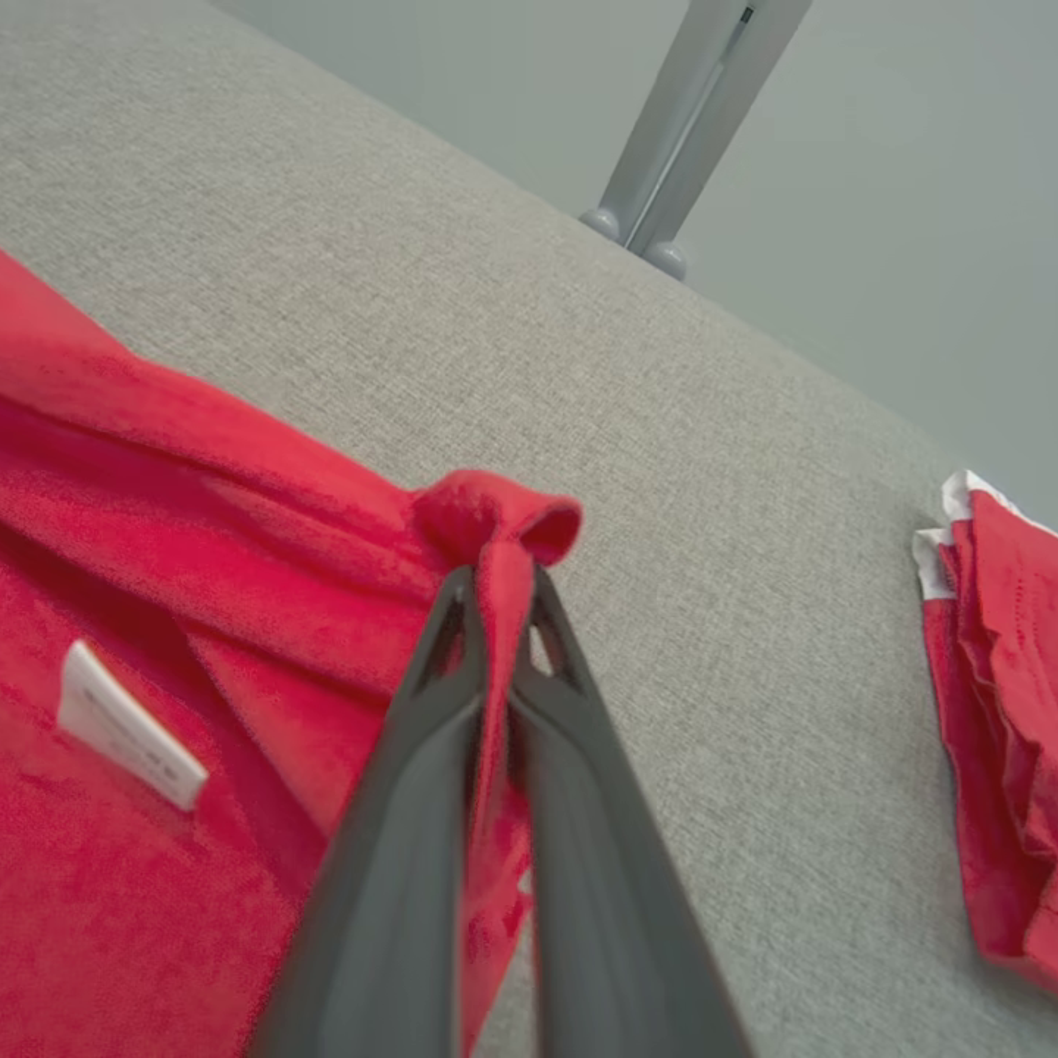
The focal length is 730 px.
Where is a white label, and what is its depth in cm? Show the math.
Pixel: (106, 717)
Edge pixels: (61, 674), (190, 807)
Apparent size = sqrt((190 - 61)^2 + (807 - 674)^2) = 185 px
Physical size: about 3.4 cm
Depth = focal length * physical size / apparent size = 730 * 3.4 / 185 = 13.4 cm
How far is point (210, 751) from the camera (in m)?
0.136
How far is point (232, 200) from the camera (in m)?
0.244
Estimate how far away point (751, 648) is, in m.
0.201
